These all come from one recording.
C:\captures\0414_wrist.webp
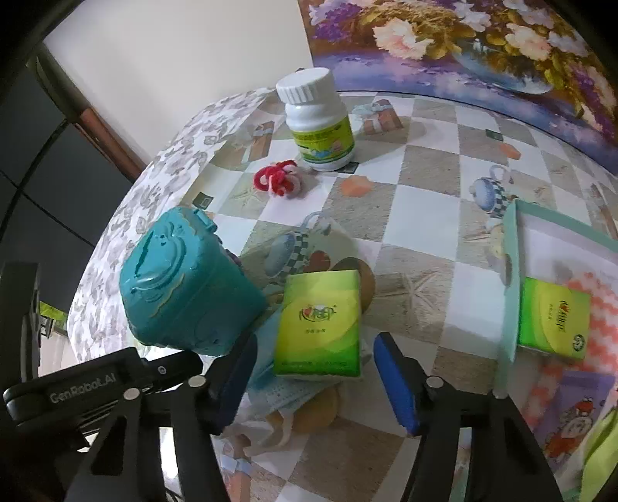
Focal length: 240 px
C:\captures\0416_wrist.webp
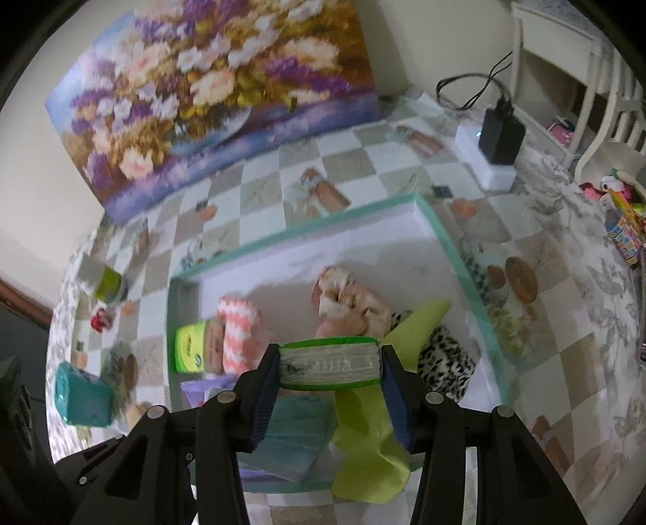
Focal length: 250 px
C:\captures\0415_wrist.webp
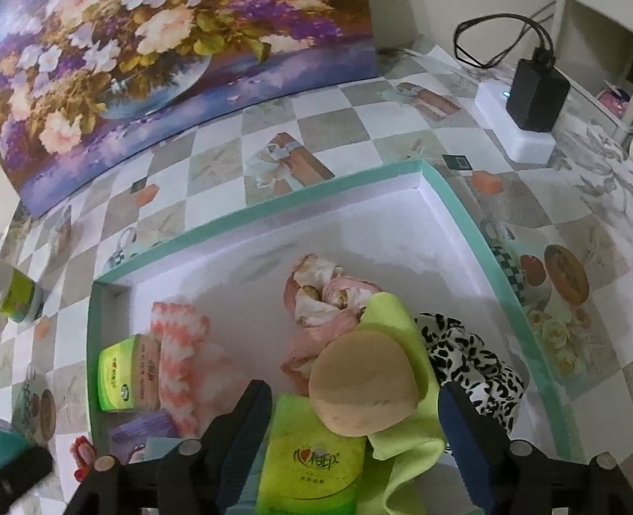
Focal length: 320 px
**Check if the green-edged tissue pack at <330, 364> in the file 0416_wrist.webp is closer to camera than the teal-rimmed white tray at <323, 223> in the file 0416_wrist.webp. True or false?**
True

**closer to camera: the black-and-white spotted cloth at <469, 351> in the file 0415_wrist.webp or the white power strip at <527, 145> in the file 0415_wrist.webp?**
Going with the black-and-white spotted cloth.

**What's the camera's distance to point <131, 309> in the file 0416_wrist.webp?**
It's about 296 millimetres away.

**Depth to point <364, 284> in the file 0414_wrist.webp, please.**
175 millimetres.

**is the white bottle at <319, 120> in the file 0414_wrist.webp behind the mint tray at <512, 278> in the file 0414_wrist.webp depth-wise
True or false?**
True

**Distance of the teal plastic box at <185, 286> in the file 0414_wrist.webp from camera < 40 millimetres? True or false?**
False

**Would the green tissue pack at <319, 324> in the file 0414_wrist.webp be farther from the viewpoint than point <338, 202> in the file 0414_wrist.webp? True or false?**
False

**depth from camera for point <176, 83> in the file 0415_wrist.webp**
About 330 millimetres.

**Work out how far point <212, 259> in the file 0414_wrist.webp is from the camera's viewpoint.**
I'd estimate 118 millimetres.

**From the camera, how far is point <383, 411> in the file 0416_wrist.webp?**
It's 150 millimetres away.

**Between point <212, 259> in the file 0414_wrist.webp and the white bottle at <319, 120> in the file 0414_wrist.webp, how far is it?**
Roughly 150 millimetres in a straight line.

